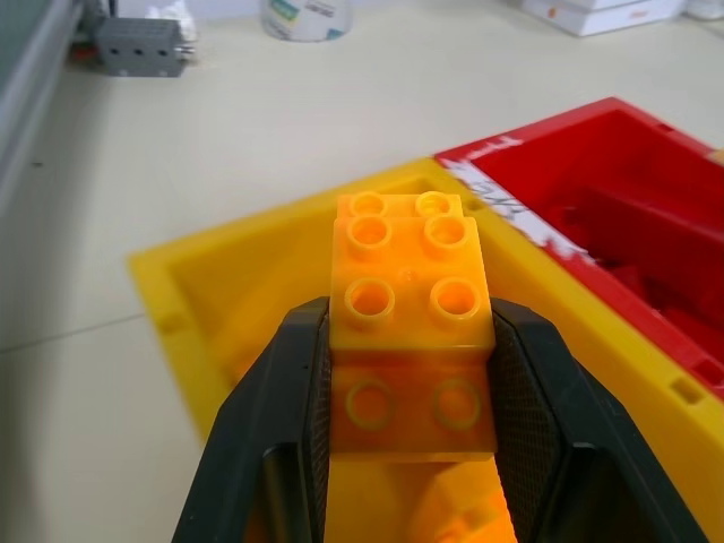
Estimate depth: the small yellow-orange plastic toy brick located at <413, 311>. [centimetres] Approximately 9.0 centimeters
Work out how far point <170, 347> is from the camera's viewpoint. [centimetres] Approximately 11.6 centimeters
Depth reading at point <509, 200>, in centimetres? Approximately 16.9 centimeters
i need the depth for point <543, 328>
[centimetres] Approximately 7.8 centimeters
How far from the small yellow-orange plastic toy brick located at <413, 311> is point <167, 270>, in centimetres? Approximately 8.5 centimeters
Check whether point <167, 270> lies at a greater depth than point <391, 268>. Yes
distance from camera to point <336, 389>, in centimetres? Approximately 8.7 centimeters
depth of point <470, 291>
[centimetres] Approximately 9.1 centimeters
